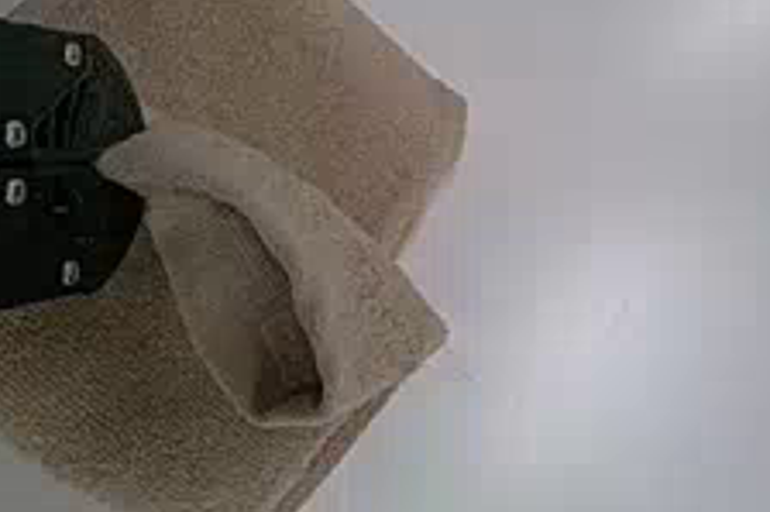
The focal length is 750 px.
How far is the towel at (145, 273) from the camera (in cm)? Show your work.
Real size ~ 20.8 cm
Edge pixels: (8, 434), (366, 16)
Apparent size = sqrt((366 - 8)**2 + (434 - 16)**2) = 550 px
Distance from the camera = focal length * real size / apparent size = 750 * 20.8 / 550 = 28.4 cm
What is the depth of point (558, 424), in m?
0.368
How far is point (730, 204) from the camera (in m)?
0.500
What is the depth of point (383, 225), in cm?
31.7
